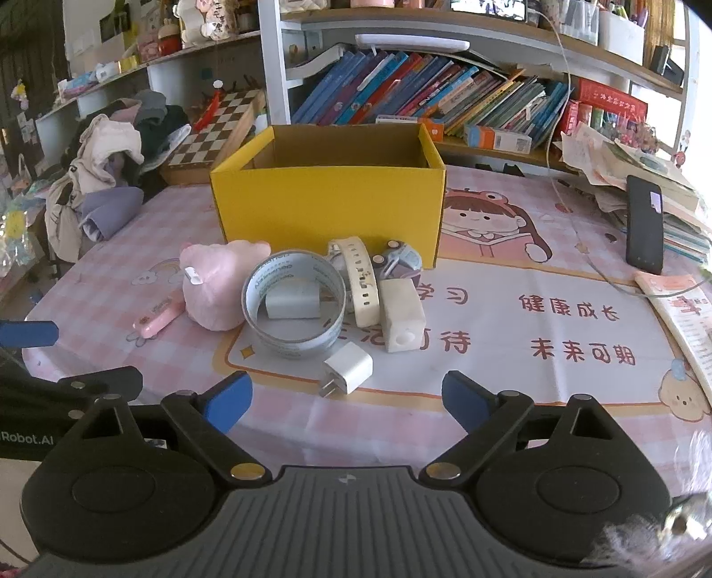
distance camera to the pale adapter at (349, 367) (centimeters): 24
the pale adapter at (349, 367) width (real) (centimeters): 3
